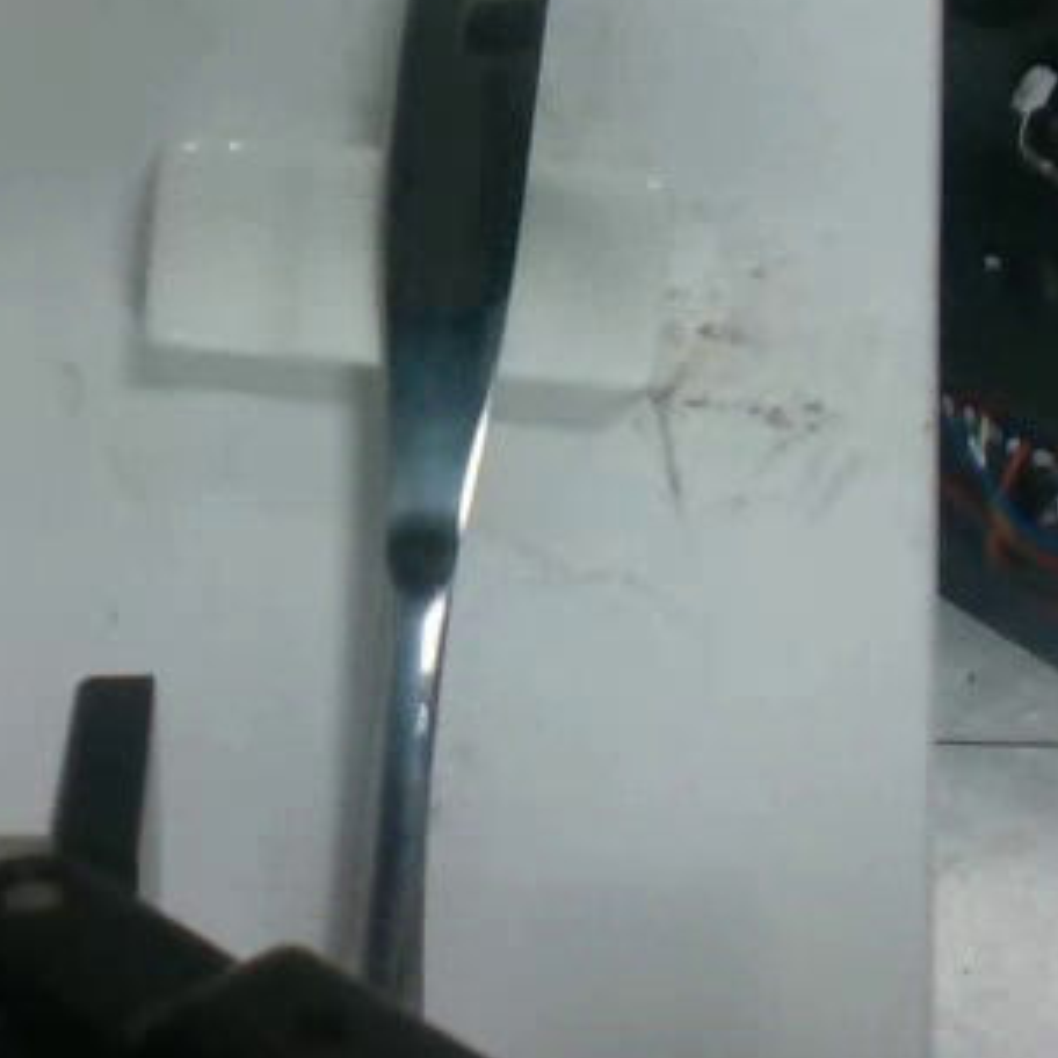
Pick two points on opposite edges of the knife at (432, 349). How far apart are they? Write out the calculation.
Real size ≈ 1.8 cm
Edge pixels: (379, 343), (500, 358)
Size in the image = sqrt((500 - 379)^2 + (358 - 343)^2) = 122 px
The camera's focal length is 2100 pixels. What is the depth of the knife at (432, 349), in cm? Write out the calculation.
Depth = focal length * real size / size in the image = 2100 * 1.8 / 122 = 31.0 cm
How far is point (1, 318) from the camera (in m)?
0.316
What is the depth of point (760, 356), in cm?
30.6
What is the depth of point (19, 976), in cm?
12.1
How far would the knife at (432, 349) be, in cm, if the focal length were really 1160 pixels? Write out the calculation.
Depth = focal length * real size / size in the image = 1160 * 1.8 / 122 = 17.1 cm
